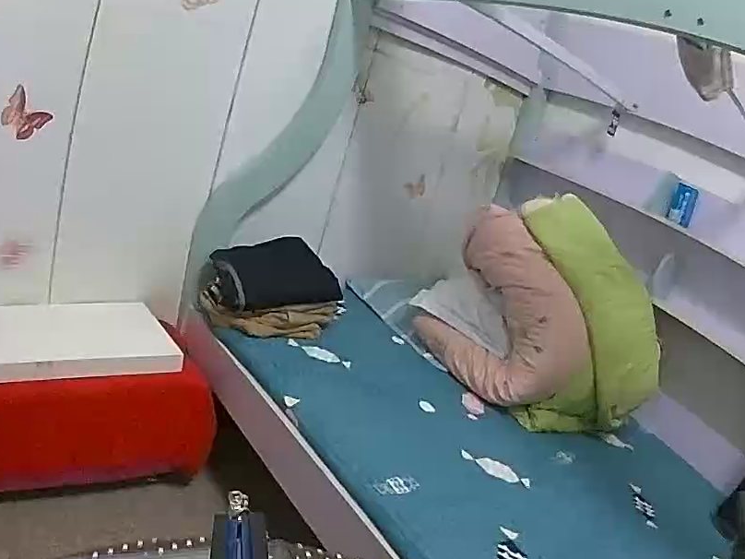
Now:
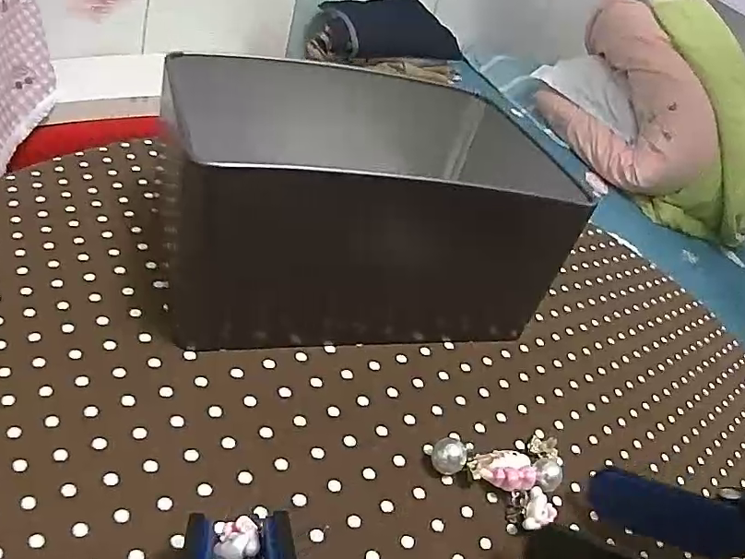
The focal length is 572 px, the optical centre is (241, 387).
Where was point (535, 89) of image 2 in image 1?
[413, 314]
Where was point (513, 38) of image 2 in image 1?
[395, 259]
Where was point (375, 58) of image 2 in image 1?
[261, 309]
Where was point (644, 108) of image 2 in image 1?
[515, 324]
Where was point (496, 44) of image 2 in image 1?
[379, 268]
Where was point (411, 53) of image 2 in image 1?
[295, 300]
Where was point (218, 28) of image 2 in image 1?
[118, 275]
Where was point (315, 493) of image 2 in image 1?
out of view
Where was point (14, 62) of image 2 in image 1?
out of view
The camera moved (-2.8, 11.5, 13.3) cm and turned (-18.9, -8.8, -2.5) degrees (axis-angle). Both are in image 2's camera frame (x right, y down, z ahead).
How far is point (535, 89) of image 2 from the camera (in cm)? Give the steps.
Same point in image 1: (413, 314)
Lens distortion: too large to triangulate
Depth by eye: about 122.7 cm
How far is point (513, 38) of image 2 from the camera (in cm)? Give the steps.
Same point in image 1: (395, 259)
Lens distortion: too large to triangulate
Depth by eye: about 138.5 cm
